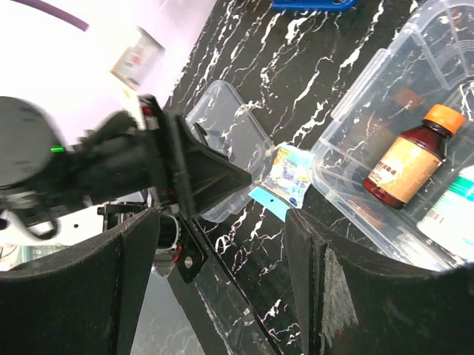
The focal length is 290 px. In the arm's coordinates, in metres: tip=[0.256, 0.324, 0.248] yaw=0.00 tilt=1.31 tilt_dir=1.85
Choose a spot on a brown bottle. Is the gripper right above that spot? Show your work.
Brown bottle: pixel (415, 155)
Spot straight below the gripper: (381, 243)
Offset right in the picture ≈ 0.056 m
Offset up in the picture ≈ 0.069 m
Picture right, in the arm's axes = (cos(yaw), sin(yaw)) = (cos(0.00), sin(0.00)) = (1.000, 0.000)
Picture up, in the arm's axes = (-sin(yaw), cos(yaw)) = (0.000, 1.000)
Move = offset right × picture right + offset up × picture up = 0.056 × (1.000, 0.000) + 0.069 × (0.000, 1.000) = (0.056, 0.069) m
New position = tip + move = (0.256, 0.324) + (0.056, 0.069) = (0.312, 0.393) m
Distance to move = √(0.056² + 0.069²) = 0.089 m
Lined up (within 0.02 m)? 0.089 ≥ 0.02, so no
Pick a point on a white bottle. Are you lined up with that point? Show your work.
White bottle: pixel (448, 225)
Spot straight below the gripper: (381, 243)
Offset right in the picture ≈ 0.068 m
Offset up in the picture ≈ 0.005 m
Picture right, in the arm's axes = (cos(yaw), sin(yaw)) = (cos(0.00), sin(0.00)) = (1.000, 0.000)
Picture up, in the arm's axes = (-sin(yaw), cos(yaw)) = (0.000, 1.000)
Move = offset right × picture right + offset up × picture up = 0.068 × (1.000, 0.000) + 0.005 × (0.000, 1.000) = (0.068, 0.005) m
New position = tip + move = (0.256, 0.324) + (0.068, 0.005) = (0.324, 0.329) m
Distance to move = √(0.068² + 0.005²) = 0.068 m
Lined up (within 0.02 m)? 0.068 ≥ 0.02, so no
